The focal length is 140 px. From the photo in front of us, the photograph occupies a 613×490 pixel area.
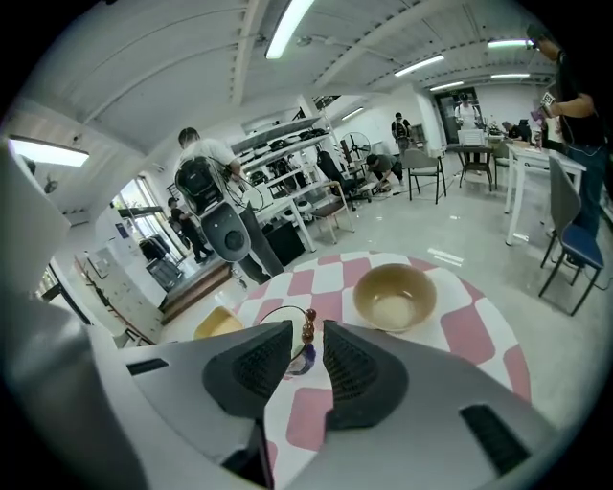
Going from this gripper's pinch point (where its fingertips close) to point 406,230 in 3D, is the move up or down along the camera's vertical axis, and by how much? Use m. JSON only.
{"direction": "up", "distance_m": 0.241}

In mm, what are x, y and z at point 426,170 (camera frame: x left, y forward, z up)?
(-1698, 1561, 1079)

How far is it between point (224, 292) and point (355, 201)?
9.679ft

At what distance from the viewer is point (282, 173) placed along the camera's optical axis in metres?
3.465

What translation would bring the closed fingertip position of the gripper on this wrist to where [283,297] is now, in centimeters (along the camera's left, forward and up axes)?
(5.2, 24.2, -7.5)

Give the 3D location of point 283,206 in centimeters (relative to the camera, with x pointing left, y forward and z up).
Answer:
(25.8, 154.7, 44.5)

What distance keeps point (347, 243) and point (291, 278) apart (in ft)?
4.760

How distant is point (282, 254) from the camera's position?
185.6cm

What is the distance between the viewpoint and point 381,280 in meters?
0.233

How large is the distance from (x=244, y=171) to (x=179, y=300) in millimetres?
2724

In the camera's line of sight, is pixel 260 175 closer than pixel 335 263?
No

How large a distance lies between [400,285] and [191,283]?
334.5 centimetres

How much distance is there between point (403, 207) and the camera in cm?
187.7

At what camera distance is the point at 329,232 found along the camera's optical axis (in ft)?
7.186

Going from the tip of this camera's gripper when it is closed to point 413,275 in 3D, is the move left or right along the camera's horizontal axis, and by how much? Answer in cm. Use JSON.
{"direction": "right", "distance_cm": 17.9}

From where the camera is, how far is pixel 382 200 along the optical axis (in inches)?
92.23

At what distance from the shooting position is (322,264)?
0.396 meters

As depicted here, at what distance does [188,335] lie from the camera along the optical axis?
1.477 metres

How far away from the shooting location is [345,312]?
0.249m

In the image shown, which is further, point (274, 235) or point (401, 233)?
point (274, 235)

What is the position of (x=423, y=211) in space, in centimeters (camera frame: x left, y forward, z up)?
(-155.5, 158.8, 47.4)

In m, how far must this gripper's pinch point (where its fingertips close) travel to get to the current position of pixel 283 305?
0.240

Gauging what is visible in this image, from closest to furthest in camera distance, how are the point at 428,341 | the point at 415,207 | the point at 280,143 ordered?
the point at 428,341
the point at 415,207
the point at 280,143

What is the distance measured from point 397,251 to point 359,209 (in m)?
1.358

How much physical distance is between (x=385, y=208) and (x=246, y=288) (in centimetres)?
241.8

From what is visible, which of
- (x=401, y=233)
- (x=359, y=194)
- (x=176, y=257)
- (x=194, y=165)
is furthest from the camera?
(x=176, y=257)

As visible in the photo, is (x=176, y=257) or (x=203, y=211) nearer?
(x=203, y=211)
